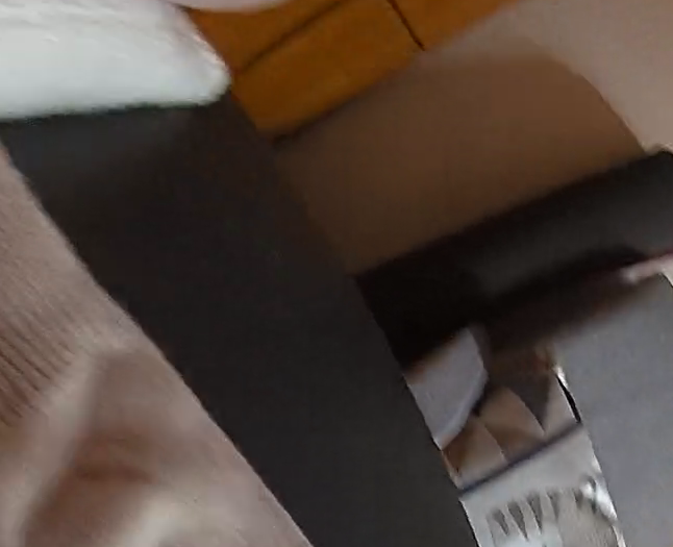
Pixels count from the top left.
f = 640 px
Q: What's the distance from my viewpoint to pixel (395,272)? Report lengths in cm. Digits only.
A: 104.5
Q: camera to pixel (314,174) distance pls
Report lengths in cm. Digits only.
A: 129.1
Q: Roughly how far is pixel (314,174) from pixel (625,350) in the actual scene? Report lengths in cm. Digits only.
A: 67.6
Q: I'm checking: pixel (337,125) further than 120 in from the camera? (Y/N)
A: N
